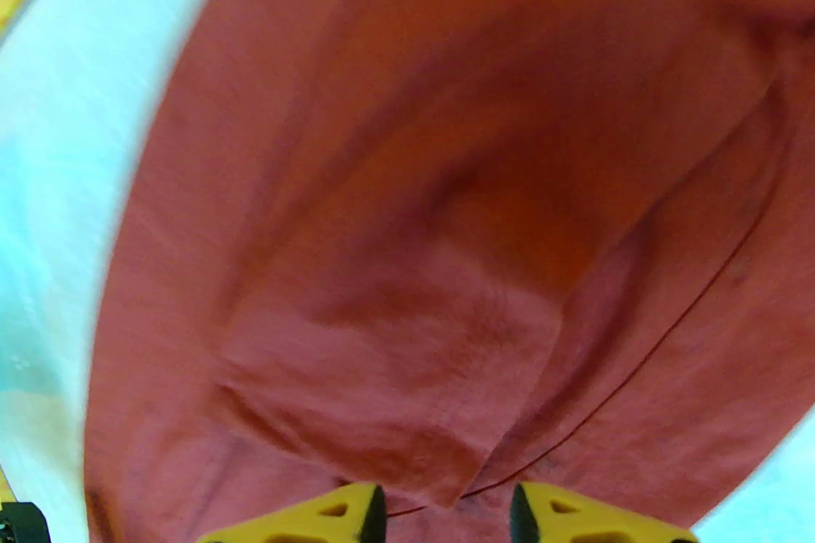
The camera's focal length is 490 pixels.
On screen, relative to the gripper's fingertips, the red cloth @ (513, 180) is higher.
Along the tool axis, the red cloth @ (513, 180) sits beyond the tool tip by 8.1 cm.
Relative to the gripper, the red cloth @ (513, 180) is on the right.
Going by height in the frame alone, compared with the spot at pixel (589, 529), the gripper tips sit higher.
